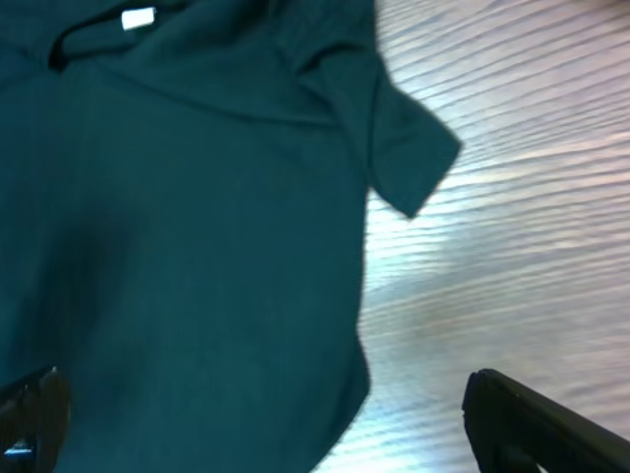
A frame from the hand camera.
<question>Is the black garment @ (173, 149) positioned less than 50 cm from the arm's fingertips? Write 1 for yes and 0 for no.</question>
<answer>1</answer>
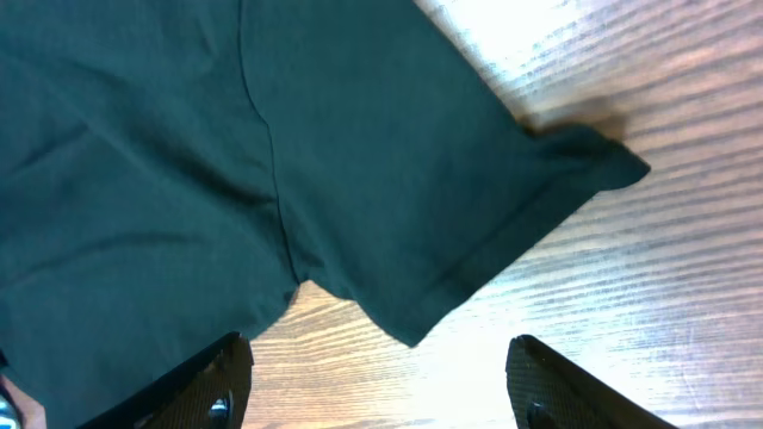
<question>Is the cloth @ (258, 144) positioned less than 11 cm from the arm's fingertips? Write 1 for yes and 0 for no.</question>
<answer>0</answer>
